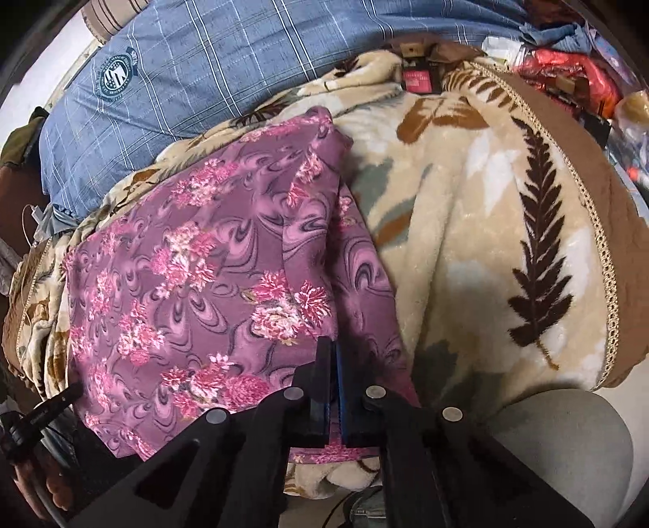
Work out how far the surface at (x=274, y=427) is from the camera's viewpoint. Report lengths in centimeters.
6.4cm

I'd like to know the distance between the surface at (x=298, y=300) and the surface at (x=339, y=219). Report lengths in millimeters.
66mm

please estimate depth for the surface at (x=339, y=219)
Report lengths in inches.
6.8in

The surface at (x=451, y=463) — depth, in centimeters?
5.0cm

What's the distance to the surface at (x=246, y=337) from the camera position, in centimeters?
14.6cm

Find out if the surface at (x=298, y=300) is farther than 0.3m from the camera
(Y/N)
N

